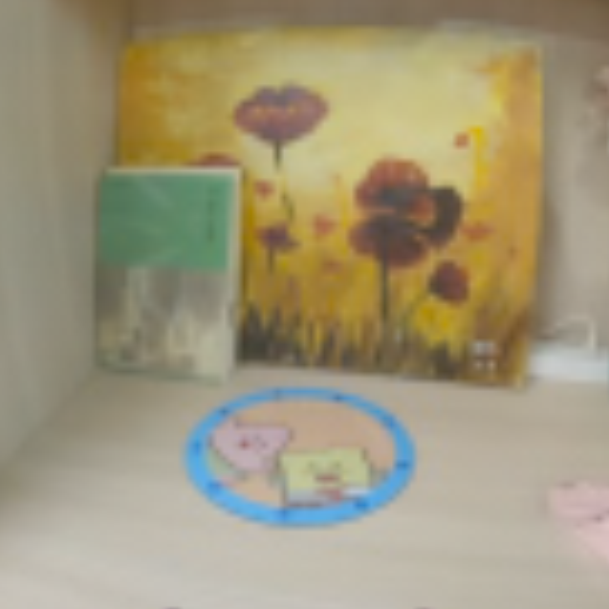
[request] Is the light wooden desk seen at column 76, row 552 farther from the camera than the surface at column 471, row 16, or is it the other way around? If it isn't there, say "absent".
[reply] surface at column 471, row 16
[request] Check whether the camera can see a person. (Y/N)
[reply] N
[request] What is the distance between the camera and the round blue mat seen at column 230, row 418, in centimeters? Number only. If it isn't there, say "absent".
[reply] 59.3
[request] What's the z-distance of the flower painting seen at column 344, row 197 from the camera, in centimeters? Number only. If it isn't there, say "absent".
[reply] 64.5
